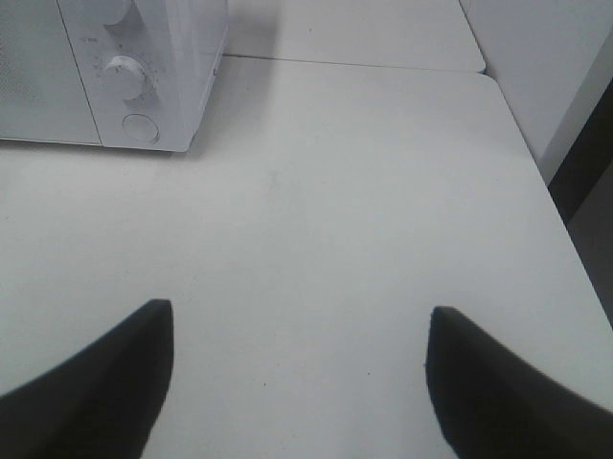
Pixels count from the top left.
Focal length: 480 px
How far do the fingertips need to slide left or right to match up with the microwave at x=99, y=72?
Close to 18.8 cm to the left.
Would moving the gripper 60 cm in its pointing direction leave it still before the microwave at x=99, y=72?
No.
